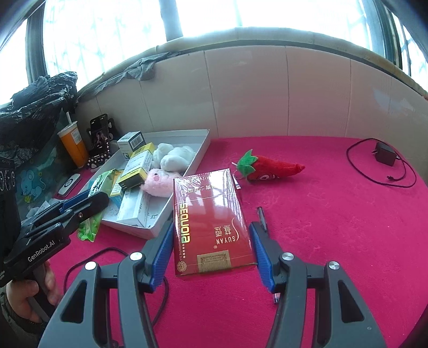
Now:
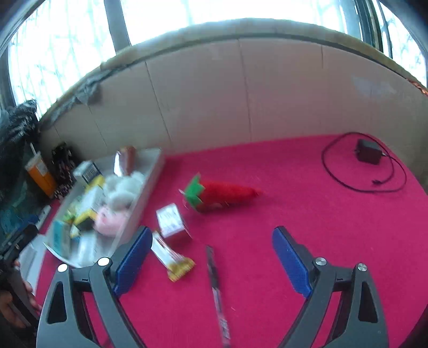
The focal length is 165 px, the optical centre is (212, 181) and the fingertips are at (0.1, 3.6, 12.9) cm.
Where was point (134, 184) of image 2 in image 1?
[187, 152]
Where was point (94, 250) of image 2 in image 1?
[138, 209]
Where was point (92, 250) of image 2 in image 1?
[136, 208]
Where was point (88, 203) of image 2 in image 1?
[137, 163]
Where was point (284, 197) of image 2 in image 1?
[318, 178]
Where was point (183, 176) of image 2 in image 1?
[230, 154]
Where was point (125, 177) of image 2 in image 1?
[176, 147]
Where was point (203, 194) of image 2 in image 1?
[256, 164]
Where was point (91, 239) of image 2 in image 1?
[136, 198]
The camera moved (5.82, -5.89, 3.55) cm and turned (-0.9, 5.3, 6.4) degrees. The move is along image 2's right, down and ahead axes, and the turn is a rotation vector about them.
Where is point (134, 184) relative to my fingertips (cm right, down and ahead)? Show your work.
Match in image 1: (187, 152)
Lens distortion: too large to triangulate
Depth ≈ 28.7 cm
Right of the camera ≈ -14.6 cm
Down from the camera ≈ 0.5 cm
Offset = (right, down, depth) - fingertips = (-14.6, 0.5, 28.7) - (0.1, 3.6, 12.9) = (-14.7, -3.1, 15.8) cm
If I closed now, would that point be between the fingertips? no
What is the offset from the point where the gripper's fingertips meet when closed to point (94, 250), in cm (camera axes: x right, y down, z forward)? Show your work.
Match in image 1: (138, 209)
Lens distortion: too large to triangulate
Depth ≈ 20.4 cm
Right of the camera ≈ -19.4 cm
Down from the camera ≈ 11.4 cm
Offset = (right, down, depth) - fingertips = (-19.4, 11.4, 20.4) - (0.1, 3.6, 12.9) = (-19.5, 7.8, 7.5) cm
If I closed now, would that point be between the fingertips? no
